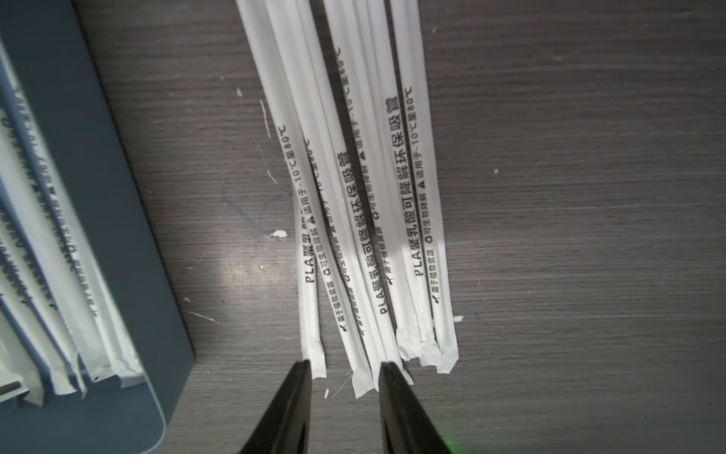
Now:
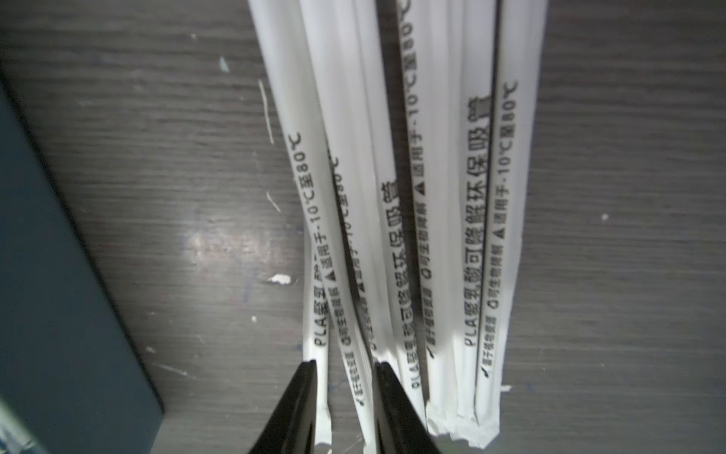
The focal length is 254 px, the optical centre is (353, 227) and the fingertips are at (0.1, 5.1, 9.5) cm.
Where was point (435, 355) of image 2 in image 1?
[394, 283]
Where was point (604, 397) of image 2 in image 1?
[539, 323]
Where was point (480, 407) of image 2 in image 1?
[439, 334]
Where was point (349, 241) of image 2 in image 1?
[321, 195]
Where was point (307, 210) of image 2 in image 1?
[292, 173]
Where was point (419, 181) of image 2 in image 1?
[361, 151]
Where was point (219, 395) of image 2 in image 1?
[237, 338]
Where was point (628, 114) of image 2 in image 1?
[491, 101]
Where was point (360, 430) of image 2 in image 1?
[348, 365]
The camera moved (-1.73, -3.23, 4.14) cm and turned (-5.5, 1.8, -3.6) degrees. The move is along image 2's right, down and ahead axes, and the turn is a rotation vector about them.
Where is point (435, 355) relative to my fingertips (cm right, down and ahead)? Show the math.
Same point in image 1: (394, 283)
Lens distortion: small
Without the rotation = (394, 283) rotated by (5.5, -1.8, 3.6) degrees = (382, 260)
Parallax in y = 260 - 355 = -95 px
Pixels from centre = 260 - 227 = 33 px
Depth = (focal length × move down - pixels from centre × move ahead) / parallax = (254 × (-3.23) - 33 × 4.14) / (-95) = (-820.42 - 136.62) / (-95) = -957.04 / (-95) = 10.1 cm
Right of the camera ≈ 3.3 cm
Down from the camera ≈ 4.7 cm
Offset = (right, down, depth) - fingertips = (3.3, 4.7, 10.1) - (0.1, 5.1, 9.5) = (3.2, -0.4, 0.6) cm
Would closing now pinch that exact spot? maybe
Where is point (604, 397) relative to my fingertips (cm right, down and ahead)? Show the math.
Same point in image 1: (539, 323)
Lens distortion: small
Without the rotation = (539, 323) rotated by (5.5, -1.8, 3.6) degrees = (516, 305)
Parallax in y = 305 - 397 = -92 px
Pixels from centre = 305 - 227 = 78 px
Depth = (focal length × move down - pixels from centre × move ahead) / parallax = (254 × (-3.23) - 78 × 4.14) / (-92) = (-820.42 - 322.92) / (-92) = -1143.34 / (-92) = 12.4 cm
Right of the camera ≈ 12.3 cm
Down from the camera ≈ 7.7 cm
Offset = (right, down, depth) - fingertips = (12.3, 7.7, 12.4) - (0.1, 5.1, 9.5) = (12.2, 2.6, 2.9) cm
Would closing now pinch that exact spot? no
